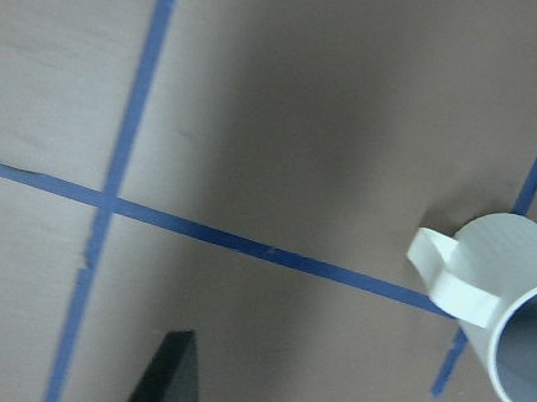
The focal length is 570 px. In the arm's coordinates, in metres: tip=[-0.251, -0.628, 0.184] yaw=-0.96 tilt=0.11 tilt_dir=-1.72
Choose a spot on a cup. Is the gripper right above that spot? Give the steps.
Cup: pixel (515, 287)
Where the gripper would land: (319, 176)
Gap right in the image: about 0.090 m
Gap up in the image: about -0.039 m
Image right, in the arm's axes = (cos(yaw), sin(yaw)) = (cos(-0.96), sin(-0.96)) = (0.574, -0.819)
Image up, in the arm's axes = (-sin(yaw), cos(yaw)) = (0.819, 0.574)
Move = gap right * image right + gap up * image up = 0.090 * (0.574, -0.819) + (-0.039) * (0.819, 0.574) = (0.020, -0.096) m
New position = tip + move = (-0.251, -0.628) + (0.020, -0.096) = (-0.231, -0.724) m
Distance to move = sqrt(0.020^2 + (-0.096)^2) = 0.098 m
Lined up (within 0.02 m)? 0.098 >= 0.02, so no
